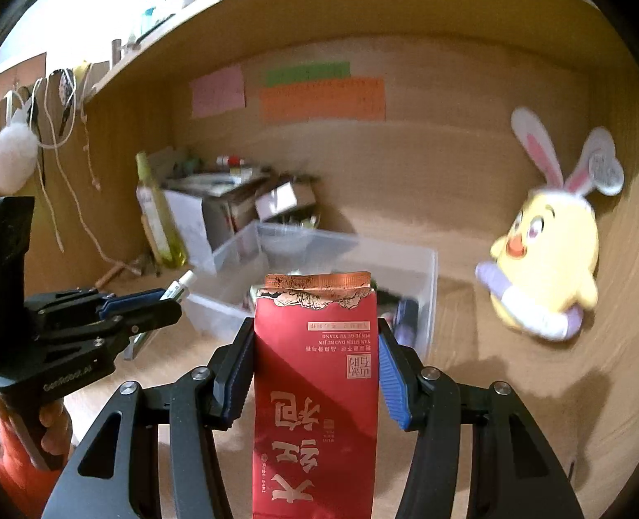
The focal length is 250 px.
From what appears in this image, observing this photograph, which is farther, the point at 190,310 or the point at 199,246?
the point at 199,246

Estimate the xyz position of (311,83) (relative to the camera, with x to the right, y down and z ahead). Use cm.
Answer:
(-1.1, -26.6, 31.6)

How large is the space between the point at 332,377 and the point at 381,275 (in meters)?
0.243

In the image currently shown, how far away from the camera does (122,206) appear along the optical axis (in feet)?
1.316

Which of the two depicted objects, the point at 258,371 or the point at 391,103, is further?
the point at 391,103

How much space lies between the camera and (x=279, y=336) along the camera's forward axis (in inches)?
4.06

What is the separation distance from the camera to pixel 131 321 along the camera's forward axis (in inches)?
4.78

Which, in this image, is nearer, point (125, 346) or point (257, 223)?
point (125, 346)

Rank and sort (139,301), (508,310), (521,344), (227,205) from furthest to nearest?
1. (227,205)
2. (521,344)
3. (508,310)
4. (139,301)

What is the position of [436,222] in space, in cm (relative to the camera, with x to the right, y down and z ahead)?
(18.0, -5.8, 36.0)

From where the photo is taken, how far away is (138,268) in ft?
1.350

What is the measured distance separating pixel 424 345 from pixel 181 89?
615 mm

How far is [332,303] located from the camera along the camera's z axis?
0.353ft

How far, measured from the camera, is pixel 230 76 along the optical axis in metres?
0.349

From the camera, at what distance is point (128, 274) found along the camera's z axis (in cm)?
40.5

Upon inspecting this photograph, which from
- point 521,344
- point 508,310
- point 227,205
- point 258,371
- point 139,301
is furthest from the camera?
point 227,205

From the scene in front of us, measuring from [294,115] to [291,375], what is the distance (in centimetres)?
38.2

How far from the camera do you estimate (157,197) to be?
13.53 inches

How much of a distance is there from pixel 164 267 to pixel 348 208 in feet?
1.168

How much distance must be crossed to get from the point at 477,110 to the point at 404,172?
0.479 ft

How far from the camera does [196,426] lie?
5.2 cm

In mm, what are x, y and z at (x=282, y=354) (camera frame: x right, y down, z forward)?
(-15, 40, 100)

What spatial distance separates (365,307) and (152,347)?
0.304 metres
